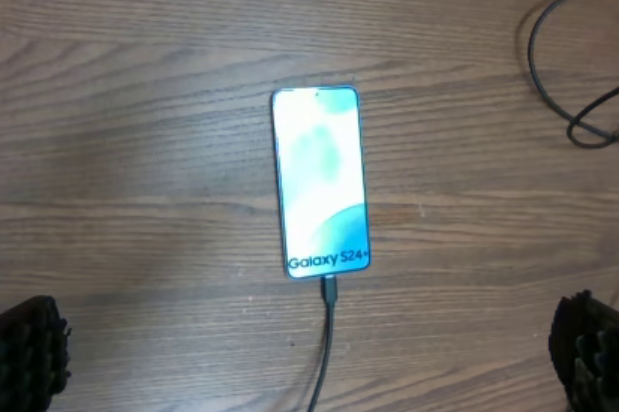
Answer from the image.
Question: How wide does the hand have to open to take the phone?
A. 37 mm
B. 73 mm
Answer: B.

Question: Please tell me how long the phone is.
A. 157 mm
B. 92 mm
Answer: A.

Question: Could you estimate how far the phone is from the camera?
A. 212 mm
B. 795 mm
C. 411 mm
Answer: C.

